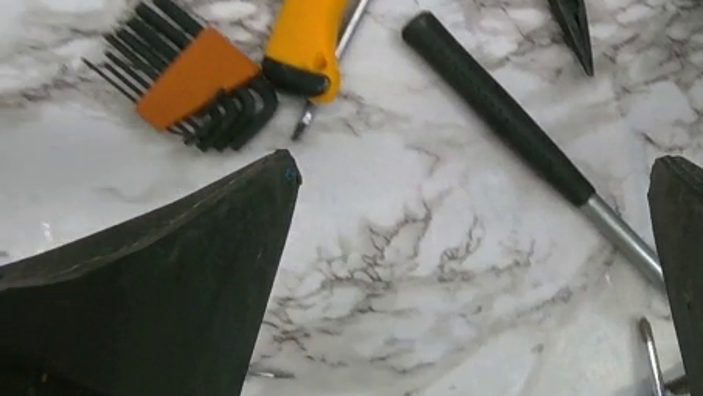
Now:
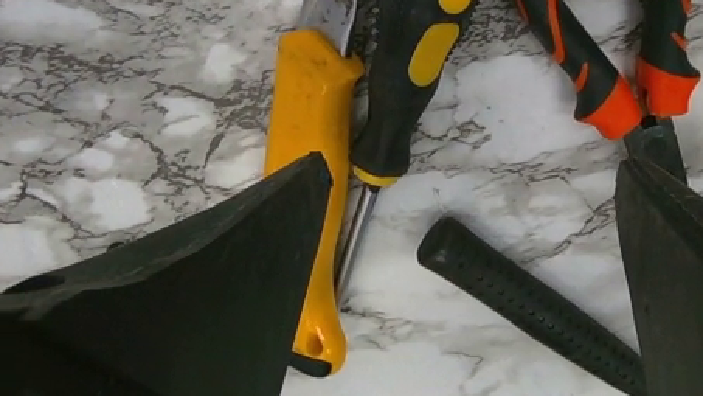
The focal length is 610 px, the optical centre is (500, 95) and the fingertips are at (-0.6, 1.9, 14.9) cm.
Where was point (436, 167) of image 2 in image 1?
out of view
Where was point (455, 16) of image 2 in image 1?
out of view
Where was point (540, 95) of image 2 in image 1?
out of view
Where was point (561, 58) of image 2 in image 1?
out of view
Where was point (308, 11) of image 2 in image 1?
out of view
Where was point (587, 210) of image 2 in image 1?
[519, 35]
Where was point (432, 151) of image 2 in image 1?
out of view
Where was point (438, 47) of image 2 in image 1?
out of view
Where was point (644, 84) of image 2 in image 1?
out of view
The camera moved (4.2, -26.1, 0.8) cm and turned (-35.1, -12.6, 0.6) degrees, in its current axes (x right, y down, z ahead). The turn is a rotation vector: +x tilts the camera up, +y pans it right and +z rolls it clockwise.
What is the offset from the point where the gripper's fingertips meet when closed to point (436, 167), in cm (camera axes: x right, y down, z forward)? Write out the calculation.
Match in image 1: out of view, so can't triangulate
Depth ≈ 22.4 cm
Right of the camera = (x - centre x) * depth / focal length = (436 - 500) * 22.4 / 610 = -2.4 cm
Down from the camera = (y - centre y) * depth / focal length = (167 - 95) * 22.4 / 610 = 2.6 cm
From the fingertips = (right, down, depth) - fingertips = (-2.4, 2.6, 22.4) - (-0.6, 1.9, 14.9) = (-1.8, 0.7, 7.5) cm
Is that point where the fingertips would close? no
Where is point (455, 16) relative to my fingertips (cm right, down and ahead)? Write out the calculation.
Match in image 1: out of view, so can't triangulate
Depth ≈ 17.8 cm
Right of the camera = (x - centre x) * depth / focal length = (455 - 500) * 17.8 / 610 = -1.3 cm
Down from the camera = (y - centre y) * depth / focal length = (16 - 95) * 17.8 / 610 = -2.3 cm
From the fingertips = (right, down, depth) - fingertips = (-1.3, -2.3, 17.8) - (-0.6, 1.9, 14.9) = (-0.7, -4.2, 2.9) cm
Is that point where the fingertips would close? no
